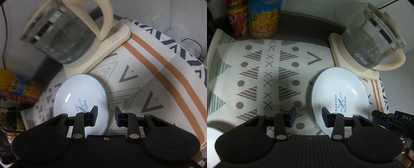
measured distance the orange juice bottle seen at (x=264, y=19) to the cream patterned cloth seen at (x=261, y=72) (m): 0.118
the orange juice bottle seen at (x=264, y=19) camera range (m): 0.151
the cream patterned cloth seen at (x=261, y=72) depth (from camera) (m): 0.183
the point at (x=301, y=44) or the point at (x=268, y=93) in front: point at (x=268, y=93)
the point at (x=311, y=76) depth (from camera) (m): 0.221
